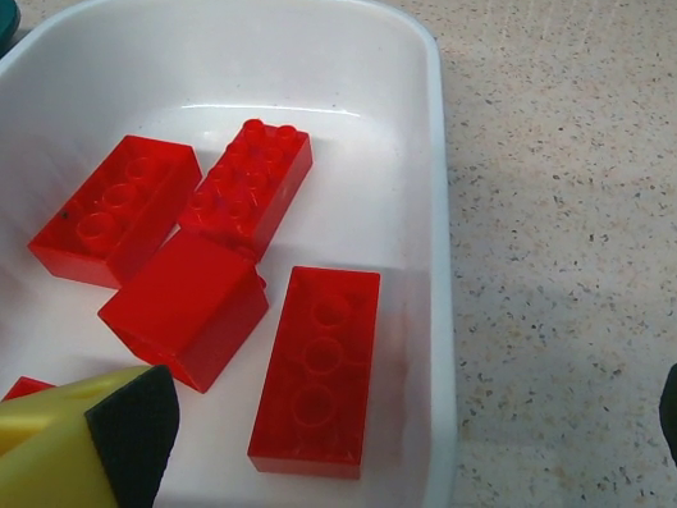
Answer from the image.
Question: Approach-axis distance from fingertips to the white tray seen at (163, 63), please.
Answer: 18.2 centimetres.

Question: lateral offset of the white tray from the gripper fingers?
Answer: 12.5 centimetres left.

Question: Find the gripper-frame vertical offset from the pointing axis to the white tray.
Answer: 2.7 centimetres up.

